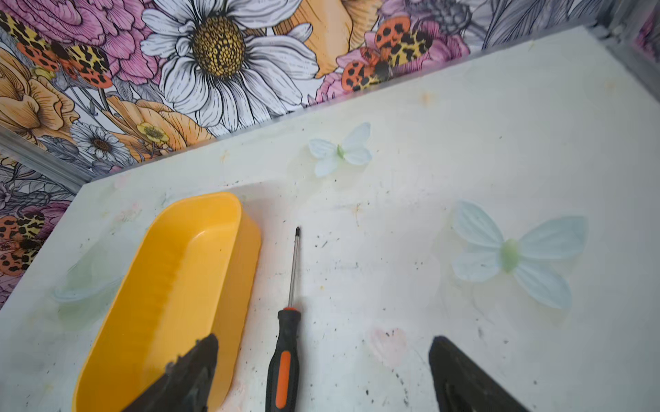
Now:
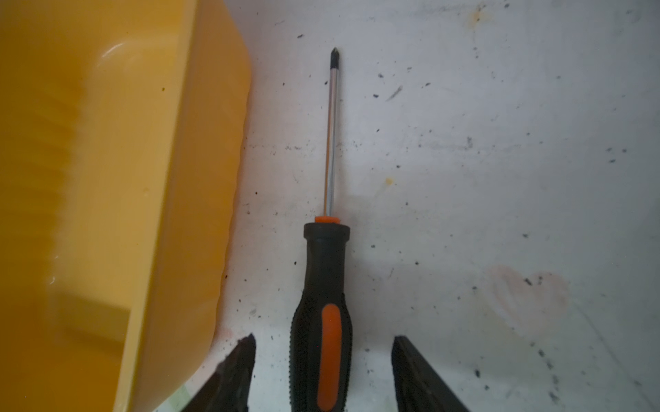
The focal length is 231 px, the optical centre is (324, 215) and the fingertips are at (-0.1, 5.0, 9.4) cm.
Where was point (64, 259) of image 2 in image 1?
[157, 345]
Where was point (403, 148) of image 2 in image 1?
[328, 270]
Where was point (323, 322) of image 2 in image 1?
[281, 360]
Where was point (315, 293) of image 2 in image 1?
[279, 347]
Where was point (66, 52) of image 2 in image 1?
[181, 238]
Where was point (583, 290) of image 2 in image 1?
[413, 336]
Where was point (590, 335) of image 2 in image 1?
[418, 361]
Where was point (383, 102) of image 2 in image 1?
[319, 248]
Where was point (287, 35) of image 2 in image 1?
[278, 221]
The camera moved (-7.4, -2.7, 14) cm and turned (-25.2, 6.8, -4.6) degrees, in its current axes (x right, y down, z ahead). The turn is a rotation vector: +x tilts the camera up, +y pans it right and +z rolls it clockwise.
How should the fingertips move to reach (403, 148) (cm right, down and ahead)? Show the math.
Same point in image 1: (328, 270)
Lens distortion: small
Corrected for the turn = (328, 270) rotated by (25.2, -6.8, 4.6) degrees = (300, 166)
Shift in x = 300 − 403 = -103 px
Pixels from centre = 300 − 324 = -24 px
Depth = (focal length × move right − pixels from centre × move ahead) ÷ shift = (231 × (-7.4) − (-24) × 14) ÷ (-103) = (-1709.4 − (-336)) ÷ (-103) = -1373.4 ÷ (-103) = 13.3 cm
Right of the camera ≈ 4.6 cm
Down from the camera ≈ -3.6 cm
Offset = (right, down, depth) − fingertips = (4.6, -3.6, 13.3) − (-0.1, 5.0, 9.4) = (4.7, -8.6, 3.9) cm
Is that point where the fingertips would close? no
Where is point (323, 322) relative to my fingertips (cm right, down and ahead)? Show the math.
Same point in image 1: (281, 360)
Lens distortion: small, but non-square pixels can throw off triangulation
Depth by eye ≈ 10.0 cm
Right of the camera ≈ 0.0 cm
Down from the camera ≈ 4.3 cm
Offset = (right, down, depth) − fingertips = (0.0, 4.3, 10.0) − (-0.1, 5.0, 9.4) = (0.1, -0.7, 0.6) cm
Is that point where the fingertips would close? maybe
